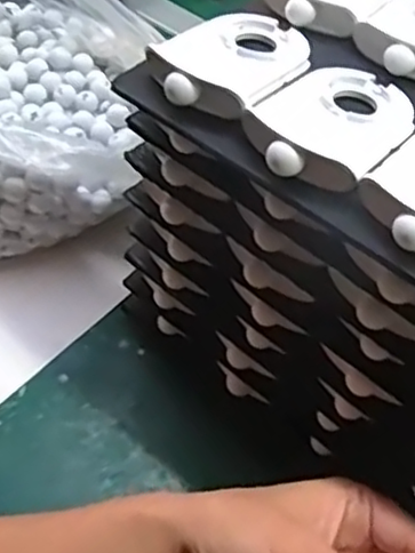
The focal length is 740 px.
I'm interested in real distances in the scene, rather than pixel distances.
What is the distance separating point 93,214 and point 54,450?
0.505 ft

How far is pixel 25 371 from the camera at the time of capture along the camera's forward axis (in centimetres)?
46.1

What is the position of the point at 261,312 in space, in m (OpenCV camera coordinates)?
(0.028, 0.018, 0.386)

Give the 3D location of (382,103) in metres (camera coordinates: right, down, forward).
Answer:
(0.082, -0.081, 0.339)

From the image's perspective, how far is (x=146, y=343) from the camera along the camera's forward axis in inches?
18.97

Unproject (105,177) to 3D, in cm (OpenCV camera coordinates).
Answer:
(-6.7, -6.5, 48.4)

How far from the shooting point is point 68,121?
512 mm

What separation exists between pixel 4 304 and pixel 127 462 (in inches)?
5.43

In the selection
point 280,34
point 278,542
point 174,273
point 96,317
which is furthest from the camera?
point 96,317

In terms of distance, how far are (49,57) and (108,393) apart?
0.833 feet

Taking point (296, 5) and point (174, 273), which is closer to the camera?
point (296, 5)

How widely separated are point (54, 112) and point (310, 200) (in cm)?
26.9

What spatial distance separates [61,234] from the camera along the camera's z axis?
19.75 inches

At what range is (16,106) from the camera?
1.640ft

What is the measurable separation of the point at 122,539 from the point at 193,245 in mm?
148

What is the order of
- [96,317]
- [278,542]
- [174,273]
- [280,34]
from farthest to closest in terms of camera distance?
[96,317], [174,273], [280,34], [278,542]

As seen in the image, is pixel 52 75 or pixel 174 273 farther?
pixel 52 75

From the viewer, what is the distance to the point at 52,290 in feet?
1.649

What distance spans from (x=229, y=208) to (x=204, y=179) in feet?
0.063

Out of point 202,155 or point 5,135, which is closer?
point 202,155

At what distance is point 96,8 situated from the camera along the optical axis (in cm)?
52.5

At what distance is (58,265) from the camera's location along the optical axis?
51.4cm

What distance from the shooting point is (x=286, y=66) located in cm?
34.9
